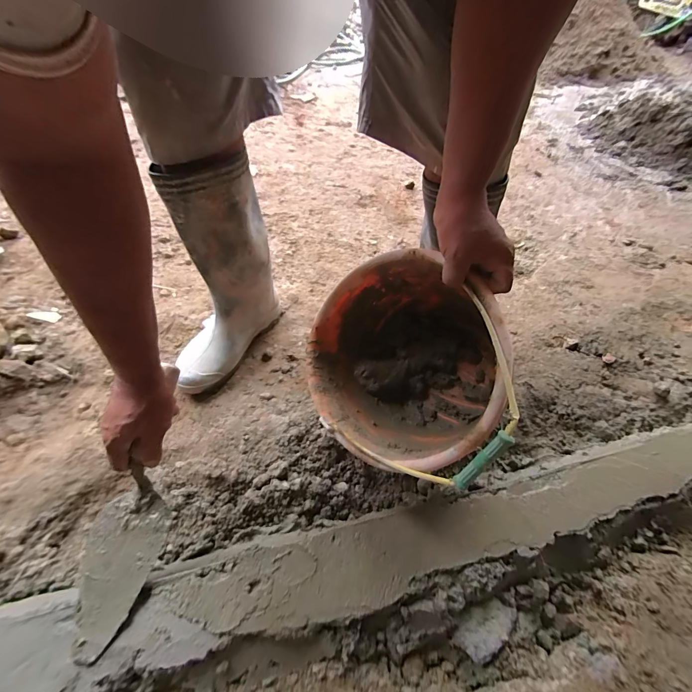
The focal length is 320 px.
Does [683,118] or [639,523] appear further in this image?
[683,118]

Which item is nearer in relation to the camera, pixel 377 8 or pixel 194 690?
pixel 194 690

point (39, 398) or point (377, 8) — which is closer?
point (377, 8)

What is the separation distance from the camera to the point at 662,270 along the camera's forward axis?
0.907 meters

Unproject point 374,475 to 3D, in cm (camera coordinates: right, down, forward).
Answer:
(5.3, 24.4, 61.0)

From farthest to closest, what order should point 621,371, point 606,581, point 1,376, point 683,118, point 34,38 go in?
point 683,118 → point 621,371 → point 1,376 → point 606,581 → point 34,38

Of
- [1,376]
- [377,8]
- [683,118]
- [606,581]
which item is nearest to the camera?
[377,8]

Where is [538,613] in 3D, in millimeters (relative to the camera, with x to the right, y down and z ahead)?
(259, 359, 434)

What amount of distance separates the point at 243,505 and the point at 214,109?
565 millimetres

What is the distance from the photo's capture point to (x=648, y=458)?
0.514 metres

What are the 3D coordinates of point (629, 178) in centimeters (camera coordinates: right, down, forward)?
(108.8, -64.3, 124.1)

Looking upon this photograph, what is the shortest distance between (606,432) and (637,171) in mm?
1247

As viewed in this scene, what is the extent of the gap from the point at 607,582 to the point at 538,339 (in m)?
0.449

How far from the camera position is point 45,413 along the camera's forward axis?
1.927ft

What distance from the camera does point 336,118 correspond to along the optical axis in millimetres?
1533

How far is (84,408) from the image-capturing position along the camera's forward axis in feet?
1.908

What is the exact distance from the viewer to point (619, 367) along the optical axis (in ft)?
2.284

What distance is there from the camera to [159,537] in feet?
1.328

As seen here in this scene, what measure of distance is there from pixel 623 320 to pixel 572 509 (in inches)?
20.76

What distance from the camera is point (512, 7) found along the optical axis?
0.293m

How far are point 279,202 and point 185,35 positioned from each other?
2.207 ft

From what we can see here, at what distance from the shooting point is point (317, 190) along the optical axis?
1.074m

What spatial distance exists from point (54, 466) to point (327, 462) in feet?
1.438
